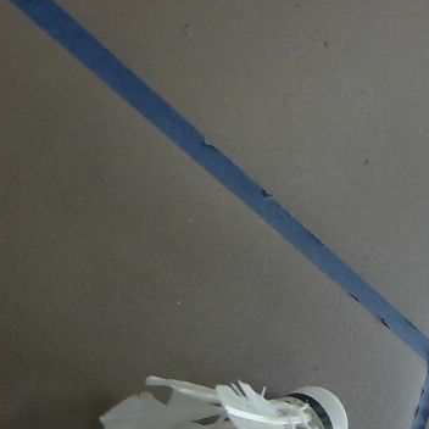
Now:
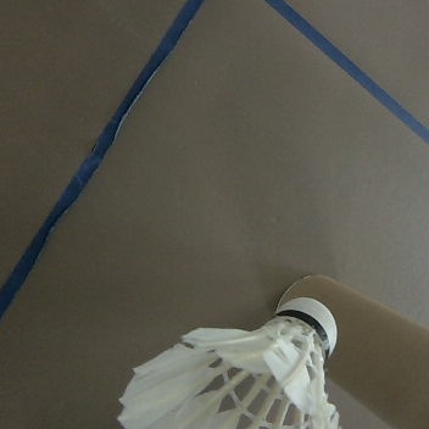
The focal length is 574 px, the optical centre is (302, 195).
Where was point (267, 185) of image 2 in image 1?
out of view
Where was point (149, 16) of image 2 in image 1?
out of view
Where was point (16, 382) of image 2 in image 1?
out of view
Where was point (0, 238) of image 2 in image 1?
out of view
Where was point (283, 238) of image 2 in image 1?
out of view
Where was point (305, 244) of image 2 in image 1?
out of view
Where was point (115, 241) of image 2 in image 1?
out of view
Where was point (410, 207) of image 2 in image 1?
out of view
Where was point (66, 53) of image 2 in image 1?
out of view
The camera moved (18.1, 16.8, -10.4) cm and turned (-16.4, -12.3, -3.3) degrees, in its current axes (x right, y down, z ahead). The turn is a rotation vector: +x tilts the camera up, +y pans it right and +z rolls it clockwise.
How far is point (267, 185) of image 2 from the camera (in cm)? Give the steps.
Match in image 1: out of view, so can't triangulate
Depth by eye ≈ 43.0 cm
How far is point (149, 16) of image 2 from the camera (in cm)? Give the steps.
Match in image 1: out of view, so can't triangulate
Depth by eye ≈ 36.7 cm
